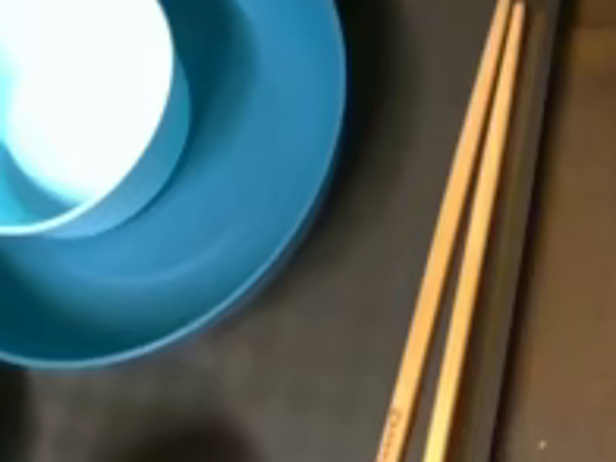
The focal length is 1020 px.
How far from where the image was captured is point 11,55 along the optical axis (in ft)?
1.398

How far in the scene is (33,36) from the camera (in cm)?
42.4

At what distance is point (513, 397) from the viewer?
354mm

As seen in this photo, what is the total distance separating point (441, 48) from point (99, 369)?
18.3cm

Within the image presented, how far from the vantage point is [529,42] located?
38.5cm

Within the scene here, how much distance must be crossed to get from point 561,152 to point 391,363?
96 millimetres

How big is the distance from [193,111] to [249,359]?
0.105 meters

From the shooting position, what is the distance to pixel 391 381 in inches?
14.43

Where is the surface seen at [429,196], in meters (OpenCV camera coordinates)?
(0.043, -0.013, 0.382)

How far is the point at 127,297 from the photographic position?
39.7 cm

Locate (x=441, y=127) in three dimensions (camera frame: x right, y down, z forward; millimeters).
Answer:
(49, -39, 388)

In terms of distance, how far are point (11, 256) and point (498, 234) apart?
0.194 metres

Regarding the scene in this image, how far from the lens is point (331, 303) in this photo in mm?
382

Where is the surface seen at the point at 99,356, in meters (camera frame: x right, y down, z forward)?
(-0.077, 0.045, 0.370)

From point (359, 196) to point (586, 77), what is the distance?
92 millimetres

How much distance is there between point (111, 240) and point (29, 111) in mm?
74

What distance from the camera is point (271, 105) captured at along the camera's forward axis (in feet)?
1.305

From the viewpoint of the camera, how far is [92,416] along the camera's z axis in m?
0.396
